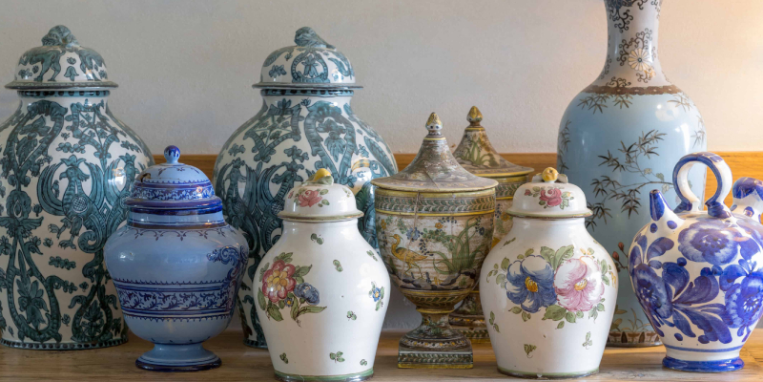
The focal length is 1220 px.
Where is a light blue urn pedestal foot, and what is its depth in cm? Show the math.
Position in the image: (178, 358)
Edge pixels: (135, 361), (219, 358)
Apparent span = sqrt((219 - 135)**2 + (361 - 358)**2) = 84 px
Real span ~ 10.7 cm
Depth = focal length * real span / apparent span = 1220 * 10.7 / 84 = 155.4 cm
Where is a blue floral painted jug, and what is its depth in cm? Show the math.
Position in the image: (176, 265)
Edge pixels: (171, 146), (180, 370)
Apparent span = sqrt((180 - 171)**2 + (370 - 146)**2) = 224 px
Real span ~ 27.7 cm
Depth = focal length * real span / apparent span = 1220 * 27.7 / 224 = 150.9 cm
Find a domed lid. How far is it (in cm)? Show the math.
Position in the image: (434, 168)
Edge pixels: (371, 180), (497, 182)
Apparent span = sqrt((497 - 371)**2 + (182 - 180)**2) = 126 px
Real span ~ 15.9 cm
Depth = focal length * real span / apparent span = 1220 * 15.9 / 126 = 154.0 cm
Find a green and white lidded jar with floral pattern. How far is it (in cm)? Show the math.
Position in the image: (296, 150)
Edge pixels: (244, 342), (333, 47)
Apparent span = sqrt((333 - 244)**2 + (342 - 47)**2) = 308 px
Real span ~ 41.0 cm
Depth = focal length * real span / apparent span = 1220 * 41.0 / 308 = 162.4 cm
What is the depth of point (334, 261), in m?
1.447
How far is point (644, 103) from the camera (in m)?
1.626
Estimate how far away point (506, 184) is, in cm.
165.5
